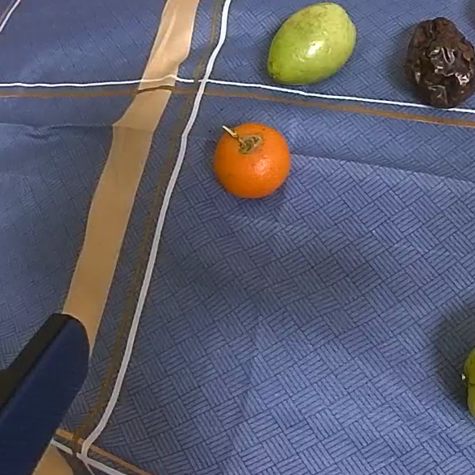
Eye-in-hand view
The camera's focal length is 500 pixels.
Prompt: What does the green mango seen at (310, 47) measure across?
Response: 51 mm.

